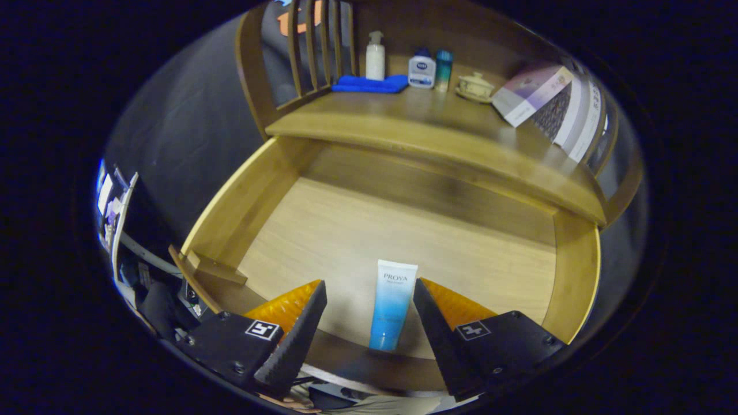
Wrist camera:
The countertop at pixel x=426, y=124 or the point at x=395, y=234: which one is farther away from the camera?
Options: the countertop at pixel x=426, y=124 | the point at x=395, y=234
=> the point at x=395, y=234
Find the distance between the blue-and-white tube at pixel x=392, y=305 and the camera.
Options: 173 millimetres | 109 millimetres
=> 173 millimetres
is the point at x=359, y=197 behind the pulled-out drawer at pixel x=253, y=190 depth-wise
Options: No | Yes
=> Yes
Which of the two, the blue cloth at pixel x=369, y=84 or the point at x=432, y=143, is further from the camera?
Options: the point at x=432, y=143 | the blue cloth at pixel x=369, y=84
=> the blue cloth at pixel x=369, y=84
